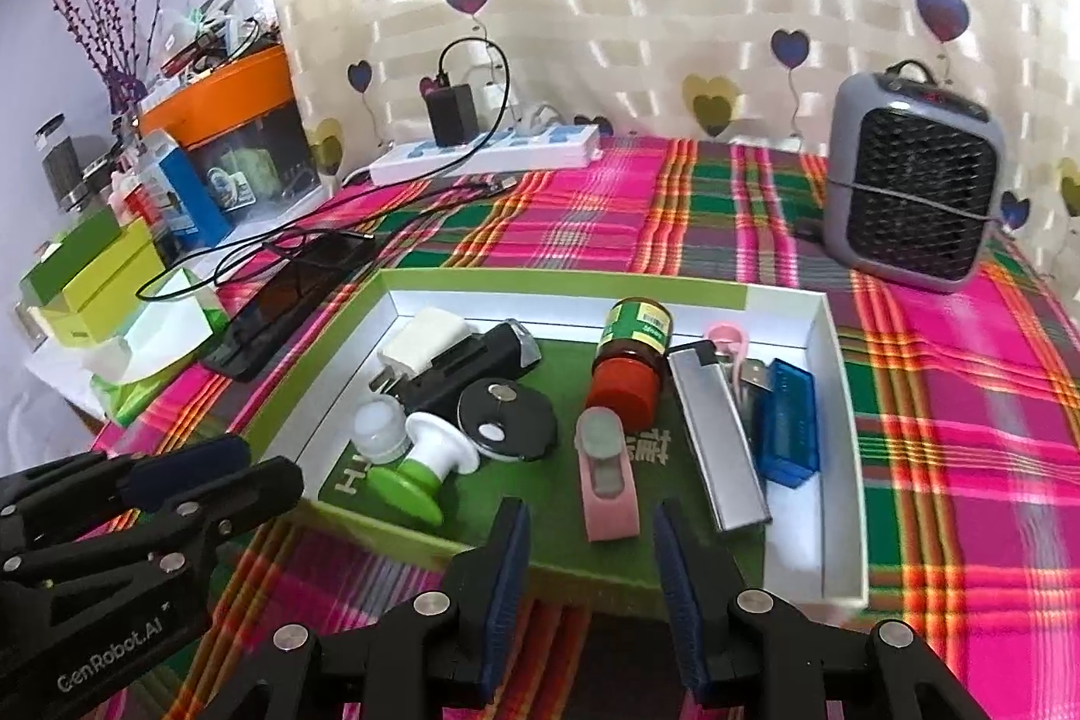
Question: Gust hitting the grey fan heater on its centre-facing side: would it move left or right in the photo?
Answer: right

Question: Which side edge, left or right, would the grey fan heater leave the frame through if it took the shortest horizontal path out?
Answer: right

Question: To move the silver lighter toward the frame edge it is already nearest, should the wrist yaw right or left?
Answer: left

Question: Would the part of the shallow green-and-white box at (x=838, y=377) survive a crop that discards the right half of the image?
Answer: no

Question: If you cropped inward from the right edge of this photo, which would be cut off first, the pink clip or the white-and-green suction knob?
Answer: the pink clip

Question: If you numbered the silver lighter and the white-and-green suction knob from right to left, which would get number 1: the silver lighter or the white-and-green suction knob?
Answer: the silver lighter

